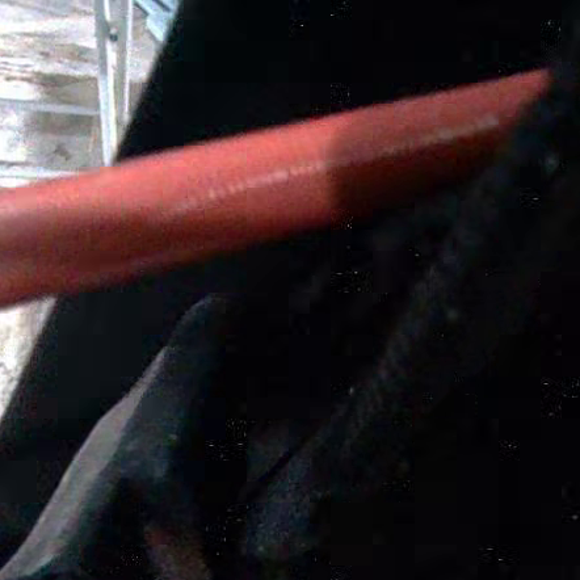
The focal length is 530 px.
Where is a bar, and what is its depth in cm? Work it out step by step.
Position in the image: (239, 196)
Edges: (215, 141), (241, 248)
Span in the image = √((241 − 215)² + (248 − 141)²) = 110 px
Physical span ≈ 1.4 cm
Distance from the camera = focal length × physical span / span in the image = 530 × 1.4 / 110 = 6.7 cm
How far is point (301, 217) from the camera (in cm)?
6.5
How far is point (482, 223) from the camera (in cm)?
7.2
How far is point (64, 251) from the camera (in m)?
0.060
